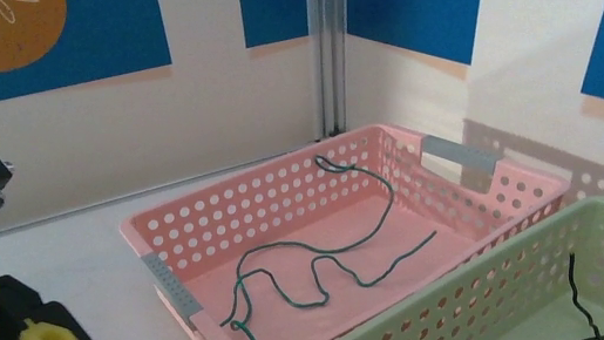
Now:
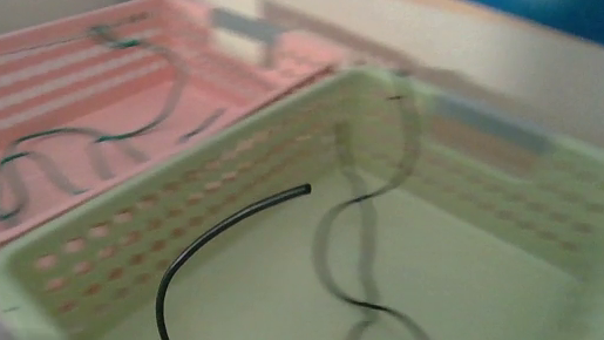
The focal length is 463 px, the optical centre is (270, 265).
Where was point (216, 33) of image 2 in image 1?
[430, 158]
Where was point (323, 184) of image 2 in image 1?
[548, 314]
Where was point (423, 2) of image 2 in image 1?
out of view
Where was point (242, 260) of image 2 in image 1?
out of view
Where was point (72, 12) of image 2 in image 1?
[284, 131]
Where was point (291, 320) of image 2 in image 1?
out of view
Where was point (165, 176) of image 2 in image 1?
[407, 313]
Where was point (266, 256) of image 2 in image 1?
out of view
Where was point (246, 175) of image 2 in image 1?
[475, 308]
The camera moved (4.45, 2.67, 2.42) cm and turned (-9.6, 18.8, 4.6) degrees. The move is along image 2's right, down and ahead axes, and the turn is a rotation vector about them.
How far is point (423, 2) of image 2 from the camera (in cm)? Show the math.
Match in image 1: out of view, so can't triangulate
Depth ~ 34.0 cm
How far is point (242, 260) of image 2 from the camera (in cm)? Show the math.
Match in image 1: out of view, so can't triangulate
Depth ~ 30.3 cm
